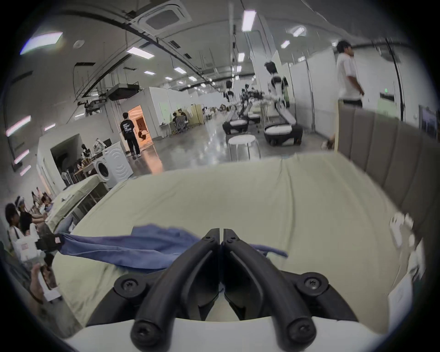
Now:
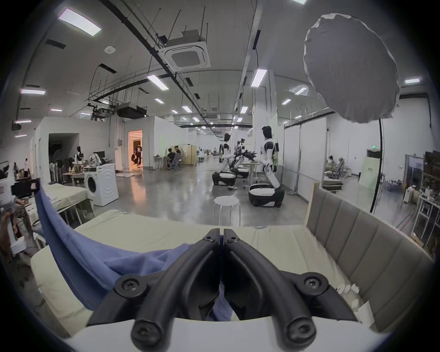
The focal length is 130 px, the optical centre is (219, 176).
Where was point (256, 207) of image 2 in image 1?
[275, 147]
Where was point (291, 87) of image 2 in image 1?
[287, 28]
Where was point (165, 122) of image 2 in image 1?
[161, 90]
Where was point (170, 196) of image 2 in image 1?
[186, 156]
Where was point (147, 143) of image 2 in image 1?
[149, 115]
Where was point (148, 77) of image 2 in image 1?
[129, 51]
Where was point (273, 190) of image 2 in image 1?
[289, 126]
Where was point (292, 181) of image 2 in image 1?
[308, 118]
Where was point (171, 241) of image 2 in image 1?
[183, 188]
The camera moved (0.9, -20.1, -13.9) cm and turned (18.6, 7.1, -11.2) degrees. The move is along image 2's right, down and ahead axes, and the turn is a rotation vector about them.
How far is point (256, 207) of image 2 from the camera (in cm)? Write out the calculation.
Match in image 1: (275, 147)
Lens distortion: small
Without the rotation = (275, 147) rotated by (-18.6, -7.1, 11.2) degrees = (257, 199)
Disparity in y = 199 − 207 = -8 px, too small to triangulate
Estimated depth ≈ 244.7 cm
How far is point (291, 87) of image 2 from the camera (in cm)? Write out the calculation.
Match in image 1: (287, 28)
Lens distortion: too large to triangulate
Estimated depth ≈ 562.6 cm
